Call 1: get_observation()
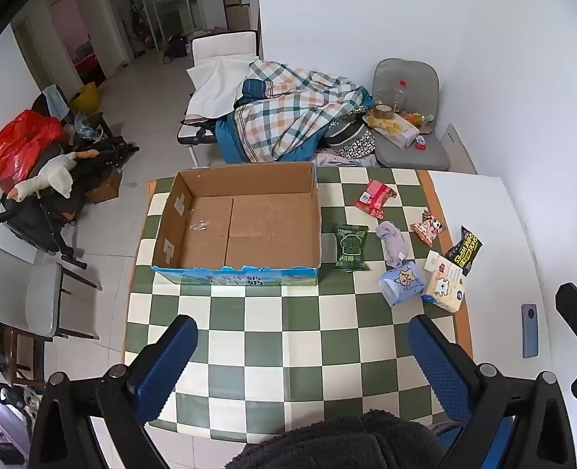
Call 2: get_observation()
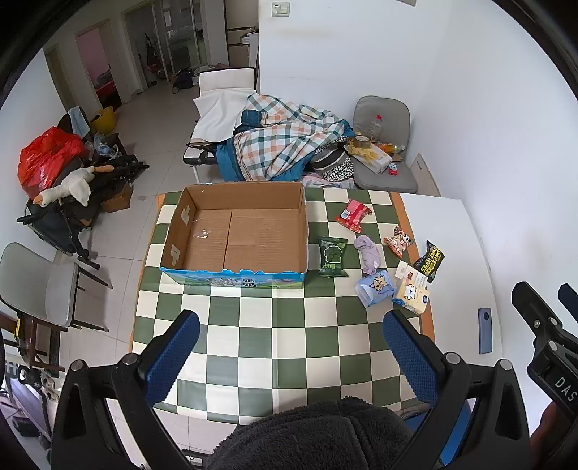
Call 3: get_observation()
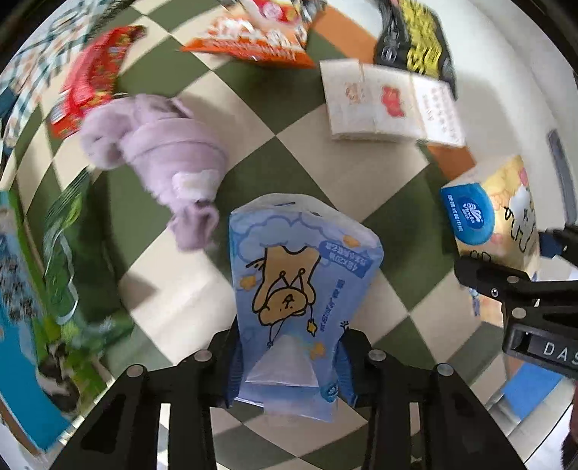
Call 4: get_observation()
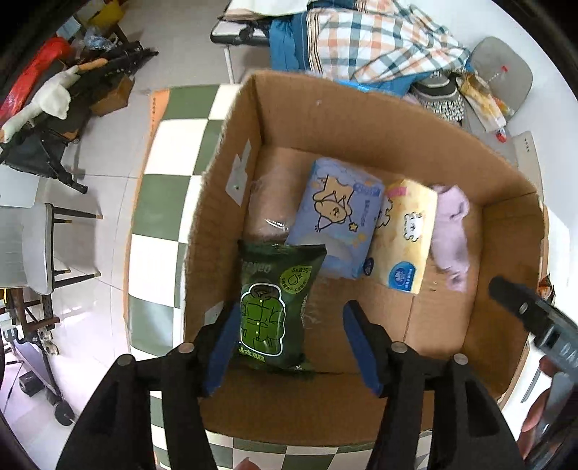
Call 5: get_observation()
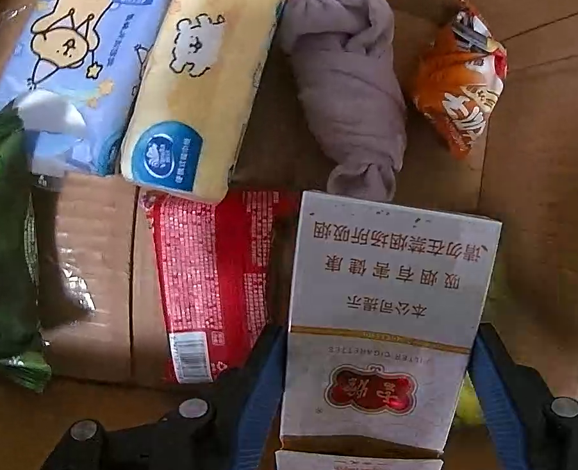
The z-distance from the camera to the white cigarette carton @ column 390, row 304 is 10.1 centimeters.
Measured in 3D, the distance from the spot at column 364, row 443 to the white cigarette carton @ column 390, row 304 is 4.8 centimeters.
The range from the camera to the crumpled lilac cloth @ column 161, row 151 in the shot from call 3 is 8.1 centimeters.
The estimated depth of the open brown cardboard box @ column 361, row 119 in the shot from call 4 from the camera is 14.6 centimeters.
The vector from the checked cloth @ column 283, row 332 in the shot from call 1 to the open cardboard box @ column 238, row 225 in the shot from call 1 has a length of 26.9 centimeters.
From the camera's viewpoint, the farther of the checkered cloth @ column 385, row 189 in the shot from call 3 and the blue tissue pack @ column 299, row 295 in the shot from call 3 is the checkered cloth.
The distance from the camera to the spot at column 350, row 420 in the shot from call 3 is 13.4 centimeters.
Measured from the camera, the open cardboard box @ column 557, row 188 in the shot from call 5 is 16.4 centimeters away.
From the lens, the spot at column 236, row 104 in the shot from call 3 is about 11.7 centimeters away.
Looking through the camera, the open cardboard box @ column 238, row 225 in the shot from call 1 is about 59.6 centimeters away.
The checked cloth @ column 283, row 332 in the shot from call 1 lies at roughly 48.6 centimeters from the camera.
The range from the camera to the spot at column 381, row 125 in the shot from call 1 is 109.2 centimeters.
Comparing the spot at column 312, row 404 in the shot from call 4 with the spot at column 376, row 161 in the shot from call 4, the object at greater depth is the spot at column 376, row 161 in the shot from call 4.
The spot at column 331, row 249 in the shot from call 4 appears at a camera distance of 17.8 centimeters.
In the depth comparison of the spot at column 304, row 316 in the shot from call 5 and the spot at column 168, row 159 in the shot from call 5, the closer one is the spot at column 304, row 316 in the shot from call 5.
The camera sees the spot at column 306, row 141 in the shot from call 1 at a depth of 109.2 centimeters.
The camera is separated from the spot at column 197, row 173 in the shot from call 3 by 8.3 centimeters.
